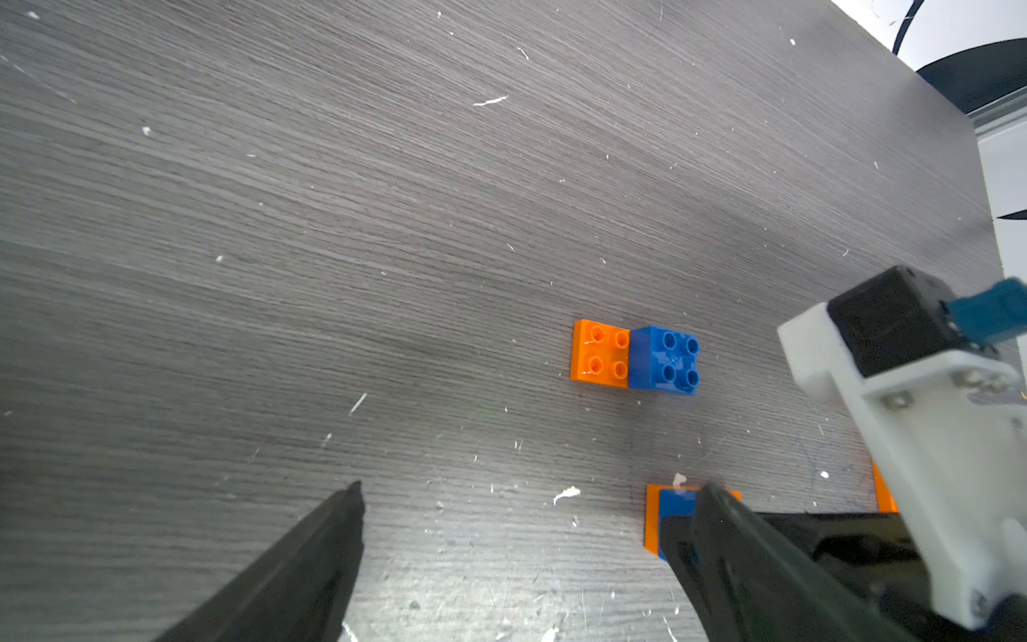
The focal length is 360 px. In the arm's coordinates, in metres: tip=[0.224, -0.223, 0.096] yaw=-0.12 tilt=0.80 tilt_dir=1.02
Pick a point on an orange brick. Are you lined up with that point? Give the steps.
Orange brick: pixel (600, 342)
Spot straight below the gripper: (448, 466)
Offset right in the picture ≈ 0.080 m
Offset up in the picture ≈ 0.059 m
Picture right, in the arm's axes = (cos(yaw), sin(yaw)) = (cos(-0.12), sin(-0.12)) = (0.993, -0.120)
Picture up, in the arm's axes = (-sin(yaw), cos(yaw)) = (0.120, 0.993)
Move = offset right · picture right + offset up · picture up = 0.080 · (0.993, -0.120) + 0.059 · (0.120, 0.993) = (0.087, 0.049) m
Goal = tip + move = (0.224, -0.223) + (0.087, 0.049) = (0.311, -0.174) m
Length of the move = √(0.087² + 0.049²) = 0.100 m
Lined up (within 0.02 m)? 0.100 ≥ 0.02, so no
